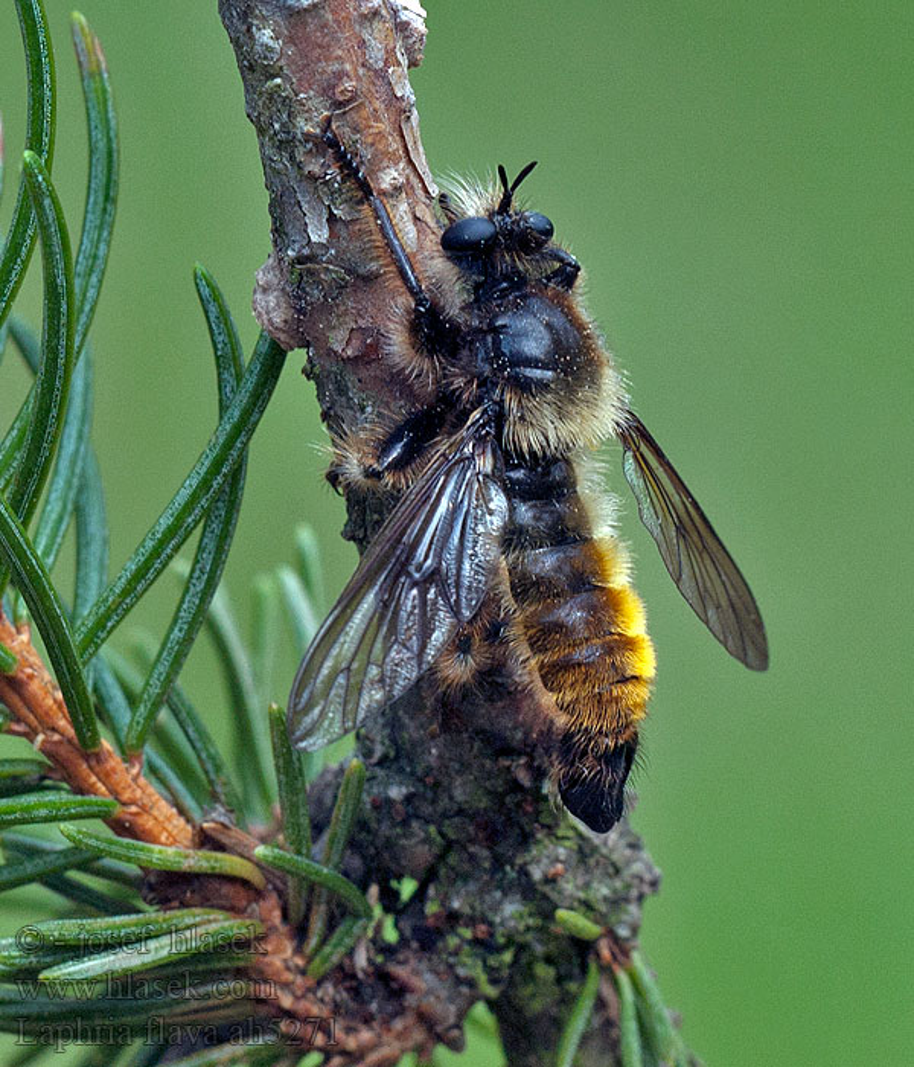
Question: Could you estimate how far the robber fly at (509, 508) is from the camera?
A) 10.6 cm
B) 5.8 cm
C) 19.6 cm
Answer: B

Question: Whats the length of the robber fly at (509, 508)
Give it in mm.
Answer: 20 mm

